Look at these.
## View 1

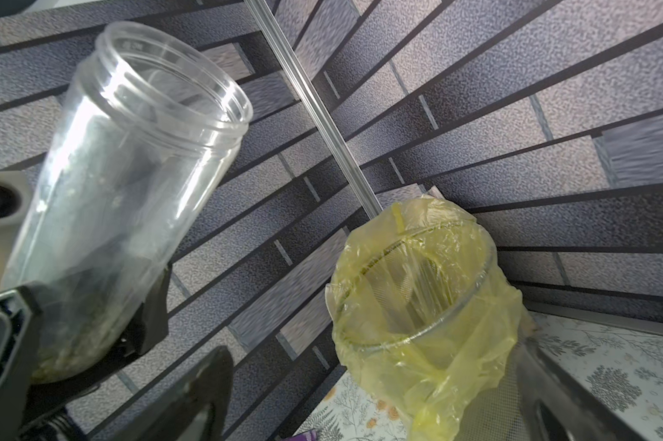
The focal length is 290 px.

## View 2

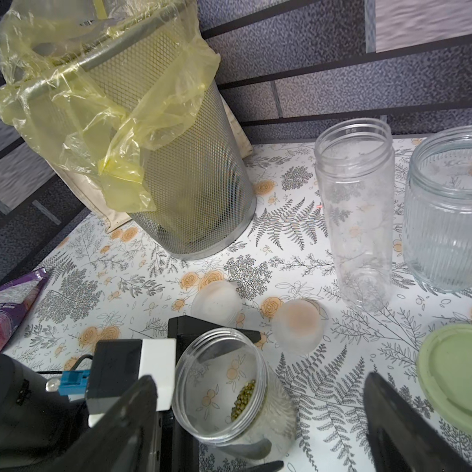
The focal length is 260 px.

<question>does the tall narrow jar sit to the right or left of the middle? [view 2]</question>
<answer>Right.</answer>
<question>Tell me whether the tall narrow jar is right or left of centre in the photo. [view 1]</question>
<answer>Left.</answer>
